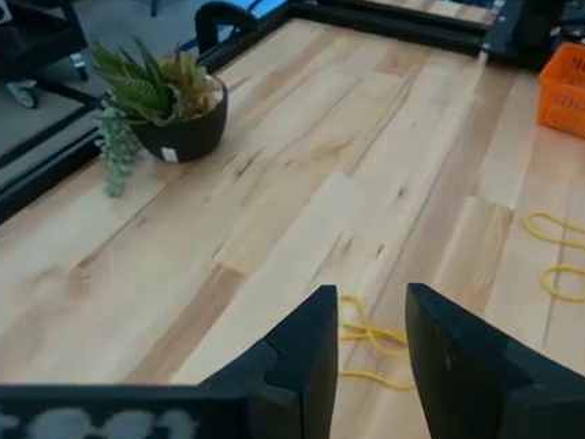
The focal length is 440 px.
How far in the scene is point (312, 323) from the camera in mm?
82

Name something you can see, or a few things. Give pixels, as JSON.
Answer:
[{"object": "yellow band", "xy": [373, 338]}]

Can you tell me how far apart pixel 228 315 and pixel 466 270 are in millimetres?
192

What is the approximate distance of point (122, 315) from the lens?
338 mm

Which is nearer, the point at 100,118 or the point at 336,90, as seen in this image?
the point at 100,118

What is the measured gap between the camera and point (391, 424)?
0.27 m

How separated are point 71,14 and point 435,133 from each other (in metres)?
2.34

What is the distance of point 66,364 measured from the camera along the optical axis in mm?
313

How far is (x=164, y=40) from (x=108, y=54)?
2.56 m

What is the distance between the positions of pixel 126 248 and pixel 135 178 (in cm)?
9.2

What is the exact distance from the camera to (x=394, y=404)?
277mm

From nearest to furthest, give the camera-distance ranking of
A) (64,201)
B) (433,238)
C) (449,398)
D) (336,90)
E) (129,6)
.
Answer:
1. (449,398)
2. (433,238)
3. (64,201)
4. (336,90)
5. (129,6)

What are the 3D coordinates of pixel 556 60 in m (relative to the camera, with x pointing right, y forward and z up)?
(0.310, 0.491, 0.186)

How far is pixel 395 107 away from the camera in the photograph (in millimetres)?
525

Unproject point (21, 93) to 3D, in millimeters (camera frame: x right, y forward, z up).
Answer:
(-1241, 2166, 578)

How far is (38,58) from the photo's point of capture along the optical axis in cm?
219.3

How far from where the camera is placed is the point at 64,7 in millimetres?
2266

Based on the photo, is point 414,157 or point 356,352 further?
point 414,157
